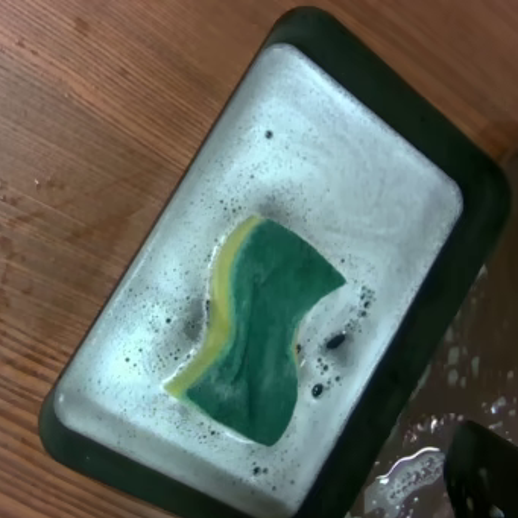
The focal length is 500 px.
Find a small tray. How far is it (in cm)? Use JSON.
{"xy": [333, 154], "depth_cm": 30.6}
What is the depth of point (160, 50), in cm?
27.9
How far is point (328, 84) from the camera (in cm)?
30.1
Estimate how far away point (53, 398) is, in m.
0.27
